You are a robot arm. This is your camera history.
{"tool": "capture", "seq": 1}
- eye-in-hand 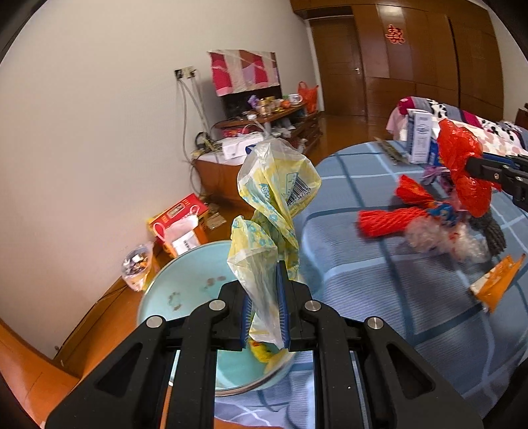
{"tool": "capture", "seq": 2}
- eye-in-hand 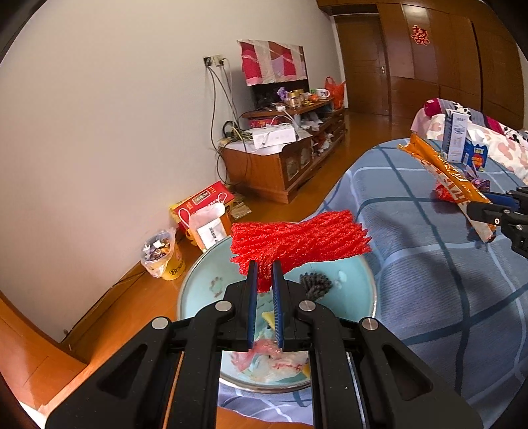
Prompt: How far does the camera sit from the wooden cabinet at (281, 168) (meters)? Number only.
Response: 1.197

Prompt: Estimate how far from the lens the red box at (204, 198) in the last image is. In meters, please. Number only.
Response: 1.135

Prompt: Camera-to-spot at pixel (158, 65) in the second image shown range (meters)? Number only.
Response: 0.844

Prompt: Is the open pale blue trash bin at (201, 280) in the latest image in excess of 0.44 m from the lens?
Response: no

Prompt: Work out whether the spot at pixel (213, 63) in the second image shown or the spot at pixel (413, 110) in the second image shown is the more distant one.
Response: spot at pixel (413, 110) in the second image shown

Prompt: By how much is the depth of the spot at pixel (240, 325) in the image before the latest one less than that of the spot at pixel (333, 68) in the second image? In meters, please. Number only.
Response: 2.697

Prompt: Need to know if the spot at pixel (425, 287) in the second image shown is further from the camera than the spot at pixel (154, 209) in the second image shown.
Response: no

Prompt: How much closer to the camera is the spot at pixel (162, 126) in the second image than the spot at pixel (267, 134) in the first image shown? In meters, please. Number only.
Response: 0.300

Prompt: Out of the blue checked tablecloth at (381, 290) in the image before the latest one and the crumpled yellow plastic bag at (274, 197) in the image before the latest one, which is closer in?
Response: crumpled yellow plastic bag

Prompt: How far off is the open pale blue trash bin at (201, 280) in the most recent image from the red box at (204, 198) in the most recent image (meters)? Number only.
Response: 0.932

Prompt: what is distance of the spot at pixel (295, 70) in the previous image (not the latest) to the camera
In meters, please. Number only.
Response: 2.546

